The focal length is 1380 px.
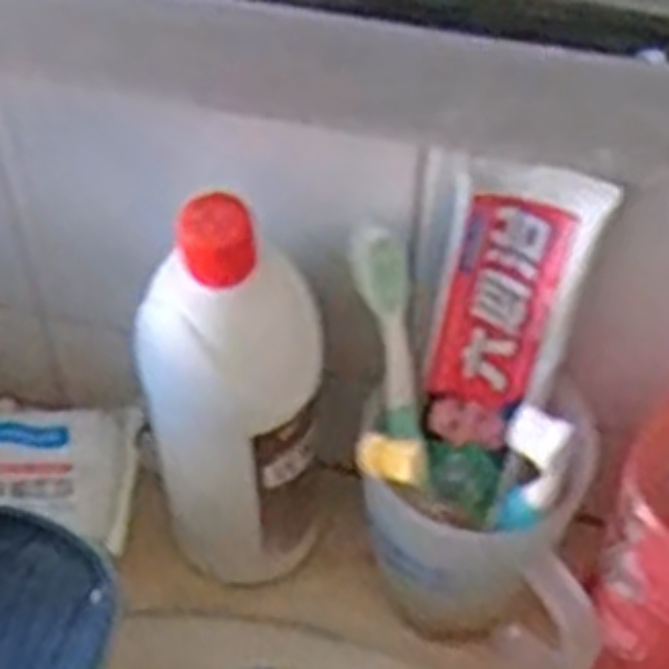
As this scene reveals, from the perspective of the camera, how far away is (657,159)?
1.233 ft

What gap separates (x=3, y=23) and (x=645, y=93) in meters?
0.183

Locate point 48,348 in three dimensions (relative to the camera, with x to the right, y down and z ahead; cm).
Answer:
(-11.8, 0.6, 56.4)

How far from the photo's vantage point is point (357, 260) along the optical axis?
1.440ft

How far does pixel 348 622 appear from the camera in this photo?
0.550 metres

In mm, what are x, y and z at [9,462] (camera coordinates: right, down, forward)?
(-129, 51, 538)

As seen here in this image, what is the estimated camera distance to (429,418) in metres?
0.489

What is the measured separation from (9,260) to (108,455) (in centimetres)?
8.6

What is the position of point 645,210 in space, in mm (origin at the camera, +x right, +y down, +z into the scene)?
(93, -37, 424)

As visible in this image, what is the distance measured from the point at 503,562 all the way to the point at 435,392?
2.48 inches

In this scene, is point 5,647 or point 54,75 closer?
point 54,75

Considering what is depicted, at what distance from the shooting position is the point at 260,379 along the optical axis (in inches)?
17.76

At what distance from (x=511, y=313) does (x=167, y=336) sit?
0.371ft

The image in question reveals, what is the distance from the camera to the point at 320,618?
0.553m

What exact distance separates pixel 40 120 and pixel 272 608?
8.92 inches

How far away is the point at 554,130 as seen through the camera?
377mm

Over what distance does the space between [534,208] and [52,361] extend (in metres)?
0.231

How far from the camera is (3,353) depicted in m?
0.575

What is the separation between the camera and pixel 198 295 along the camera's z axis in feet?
1.407
